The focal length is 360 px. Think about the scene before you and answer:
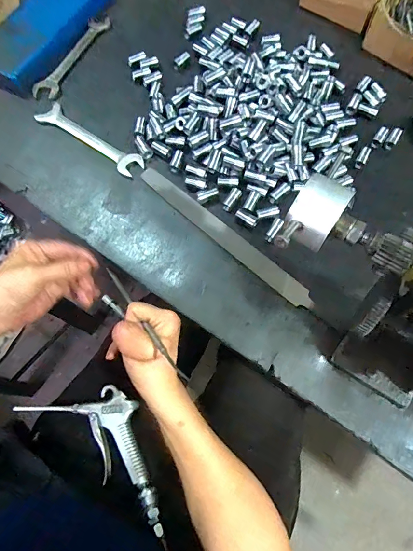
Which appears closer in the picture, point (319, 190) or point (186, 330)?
point (319, 190)

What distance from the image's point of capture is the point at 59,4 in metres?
0.51

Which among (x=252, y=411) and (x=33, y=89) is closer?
(x=252, y=411)

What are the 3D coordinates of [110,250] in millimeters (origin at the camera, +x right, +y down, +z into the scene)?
(-113, -29, 419)

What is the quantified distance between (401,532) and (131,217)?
92.7cm

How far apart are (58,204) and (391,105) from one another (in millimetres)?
462

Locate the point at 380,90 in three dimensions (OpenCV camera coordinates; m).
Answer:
(0.236, -0.251, 0.481)

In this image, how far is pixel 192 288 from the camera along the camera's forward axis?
0.40 metres

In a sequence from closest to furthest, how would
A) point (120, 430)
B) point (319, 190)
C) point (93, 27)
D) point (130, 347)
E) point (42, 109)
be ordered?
point (319, 190) → point (130, 347) → point (120, 430) → point (42, 109) → point (93, 27)

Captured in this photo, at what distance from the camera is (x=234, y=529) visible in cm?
32.6

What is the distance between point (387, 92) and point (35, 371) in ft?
3.09

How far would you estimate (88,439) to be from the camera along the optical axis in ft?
1.54

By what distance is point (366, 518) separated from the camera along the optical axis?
822 millimetres

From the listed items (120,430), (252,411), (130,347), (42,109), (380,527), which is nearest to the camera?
(130,347)

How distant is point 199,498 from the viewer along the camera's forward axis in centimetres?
34.0

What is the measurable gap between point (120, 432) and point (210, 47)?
0.55 meters

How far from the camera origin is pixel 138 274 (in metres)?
0.41

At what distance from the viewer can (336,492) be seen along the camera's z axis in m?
0.84

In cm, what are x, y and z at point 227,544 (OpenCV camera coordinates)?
(1.9, 24.4, 32.2)

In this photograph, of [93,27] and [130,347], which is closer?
[130,347]

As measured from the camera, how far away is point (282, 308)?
38.6cm

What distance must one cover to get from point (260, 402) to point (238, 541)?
0.12 m

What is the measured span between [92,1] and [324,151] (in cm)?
41.6
